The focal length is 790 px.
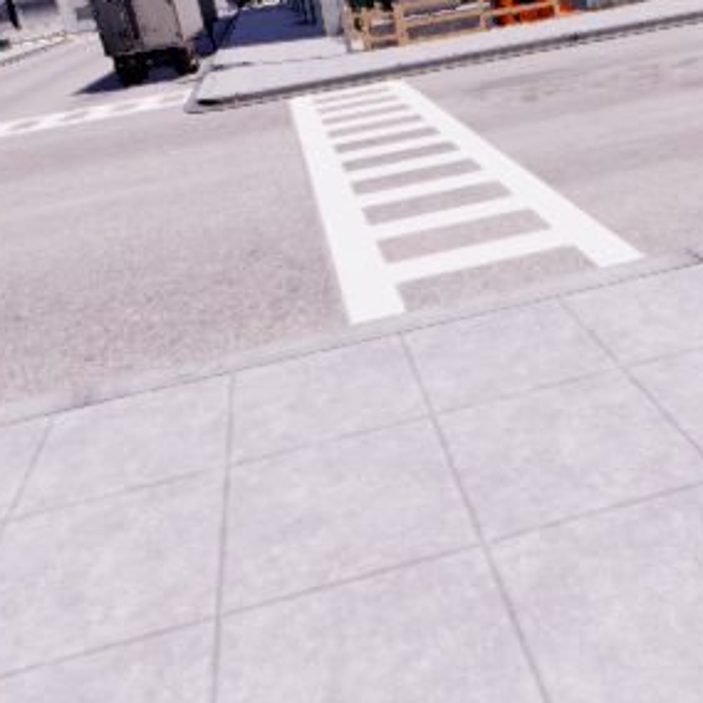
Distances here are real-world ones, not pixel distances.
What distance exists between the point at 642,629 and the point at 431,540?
3.70 feet

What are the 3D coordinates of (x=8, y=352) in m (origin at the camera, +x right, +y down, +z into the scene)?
(-3.27, -0.04, 8.18)

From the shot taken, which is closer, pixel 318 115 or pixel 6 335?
pixel 6 335

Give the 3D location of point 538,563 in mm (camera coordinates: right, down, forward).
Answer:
(902, 984, 3791)

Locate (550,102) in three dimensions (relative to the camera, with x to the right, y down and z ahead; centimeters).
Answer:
(377, -469, 1414)

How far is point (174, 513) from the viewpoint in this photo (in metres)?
4.78

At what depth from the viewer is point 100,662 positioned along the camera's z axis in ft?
12.8

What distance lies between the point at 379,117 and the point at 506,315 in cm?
1055

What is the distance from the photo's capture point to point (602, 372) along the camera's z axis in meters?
5.12

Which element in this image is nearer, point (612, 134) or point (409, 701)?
point (409, 701)

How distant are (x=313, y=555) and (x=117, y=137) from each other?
16789mm

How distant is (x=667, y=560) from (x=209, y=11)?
38576 millimetres

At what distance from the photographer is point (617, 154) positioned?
10371 millimetres

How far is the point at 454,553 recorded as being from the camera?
398cm

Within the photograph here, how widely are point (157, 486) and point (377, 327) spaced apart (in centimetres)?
212

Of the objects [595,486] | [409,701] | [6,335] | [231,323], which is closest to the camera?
[409,701]

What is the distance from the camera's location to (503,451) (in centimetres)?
460

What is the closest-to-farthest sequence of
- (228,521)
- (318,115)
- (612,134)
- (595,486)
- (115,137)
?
(595,486) < (228,521) < (612,134) < (318,115) < (115,137)

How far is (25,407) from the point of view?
250 inches

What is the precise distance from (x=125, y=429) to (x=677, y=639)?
388 centimetres

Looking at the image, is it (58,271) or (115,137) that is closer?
(58,271)

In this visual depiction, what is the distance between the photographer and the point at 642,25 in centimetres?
2036

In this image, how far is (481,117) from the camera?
14019 mm
